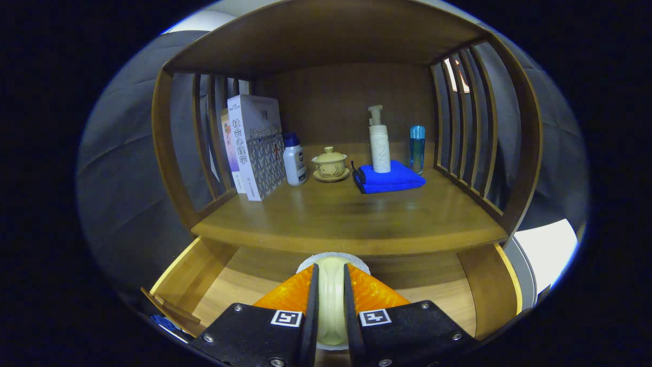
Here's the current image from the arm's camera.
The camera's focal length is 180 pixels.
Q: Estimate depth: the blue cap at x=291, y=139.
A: 14.4 in.
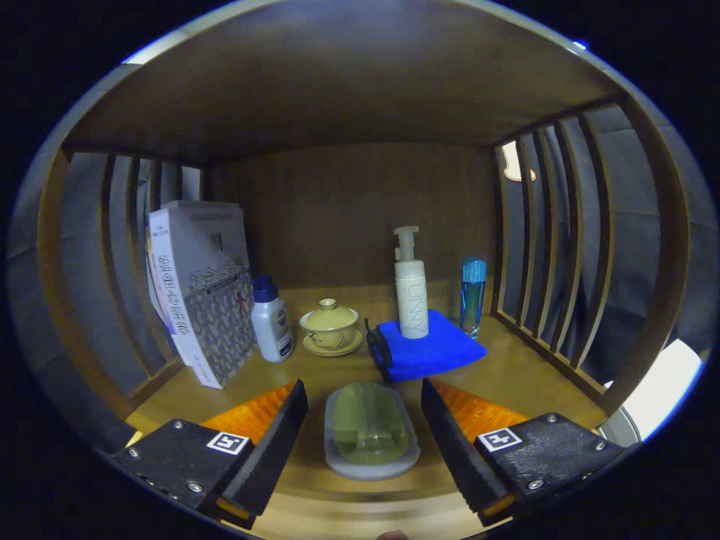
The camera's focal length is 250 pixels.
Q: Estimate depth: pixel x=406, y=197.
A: 15.1 in.
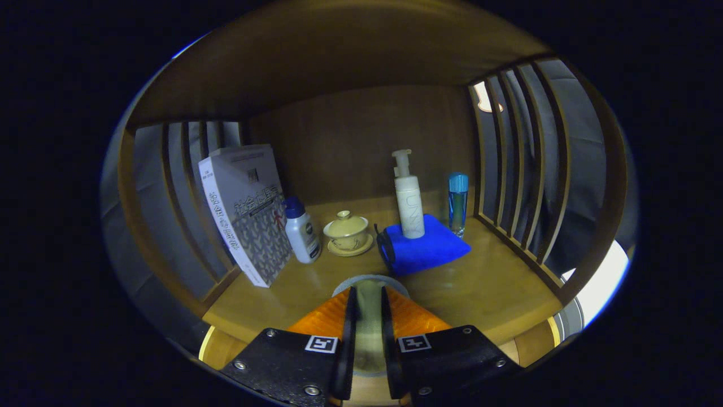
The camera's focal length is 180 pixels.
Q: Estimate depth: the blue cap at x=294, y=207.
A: 11.1 in.
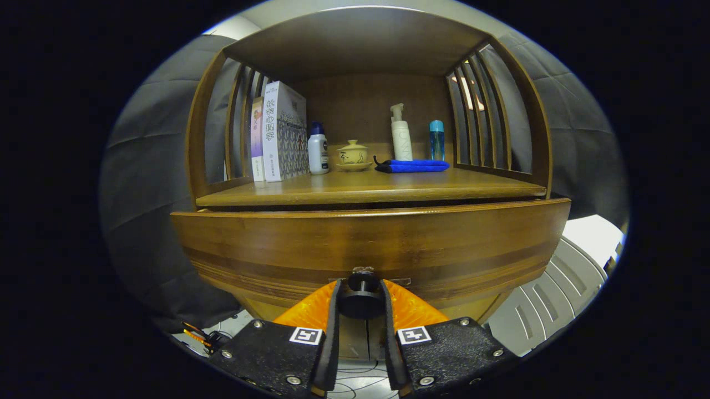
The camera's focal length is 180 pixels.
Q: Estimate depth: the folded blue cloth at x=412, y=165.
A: 13.2 in.
